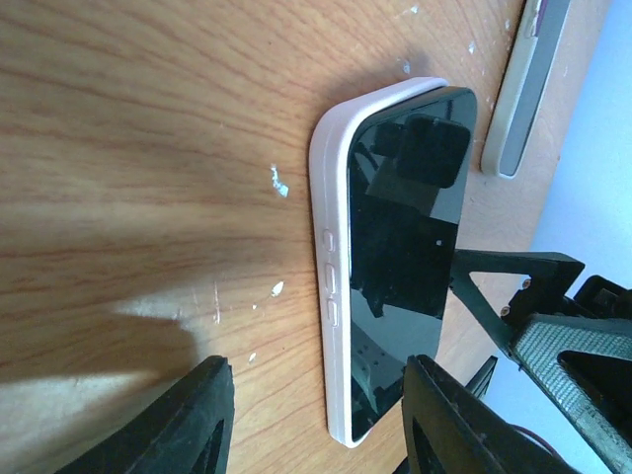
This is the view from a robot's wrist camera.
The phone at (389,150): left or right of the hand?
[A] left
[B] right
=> [B]
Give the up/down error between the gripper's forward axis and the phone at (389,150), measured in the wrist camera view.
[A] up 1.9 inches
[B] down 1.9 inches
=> [A]
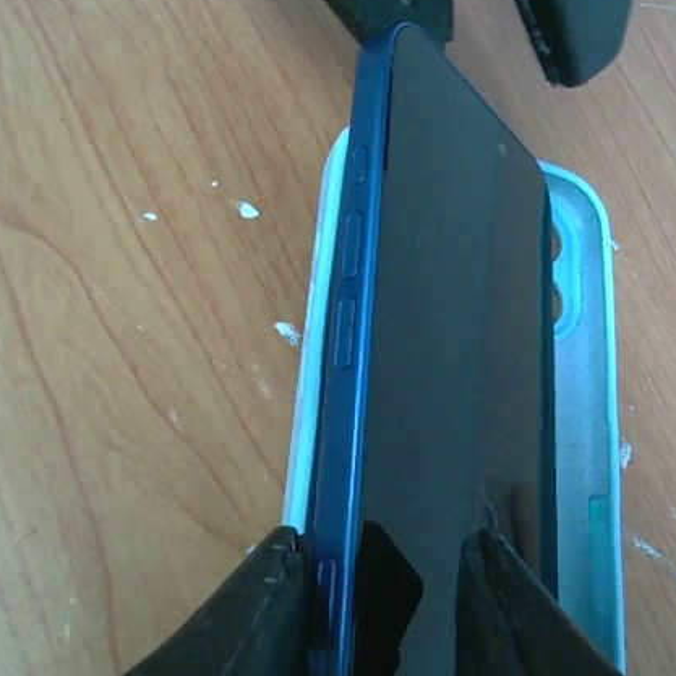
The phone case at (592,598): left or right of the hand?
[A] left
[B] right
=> [B]
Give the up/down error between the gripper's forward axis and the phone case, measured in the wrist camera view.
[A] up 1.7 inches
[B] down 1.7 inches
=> [B]
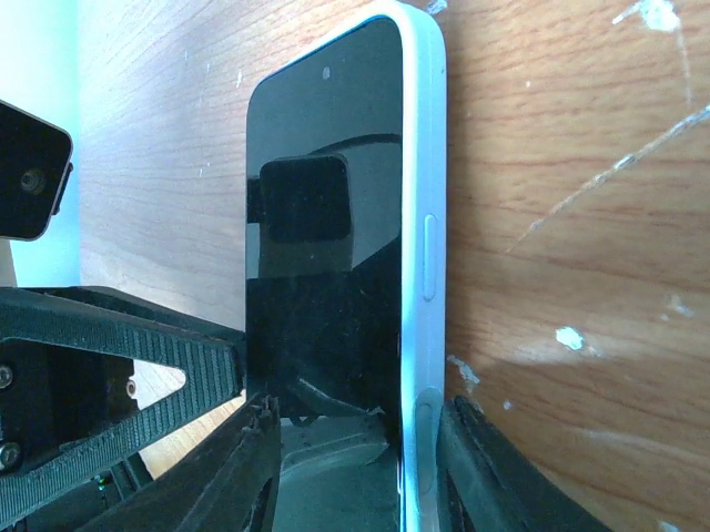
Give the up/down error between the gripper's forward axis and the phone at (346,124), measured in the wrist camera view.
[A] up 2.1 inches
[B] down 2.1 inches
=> [A]
